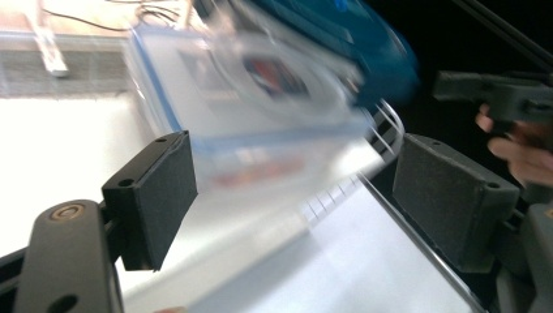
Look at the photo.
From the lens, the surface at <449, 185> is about 3.2 inches away.
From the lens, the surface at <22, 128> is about 15.0 inches away.
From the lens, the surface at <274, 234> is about 17.6 inches away.
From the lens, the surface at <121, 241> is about 2.9 inches away.
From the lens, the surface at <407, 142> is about 3.9 inches away.
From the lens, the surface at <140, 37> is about 7.8 inches away.
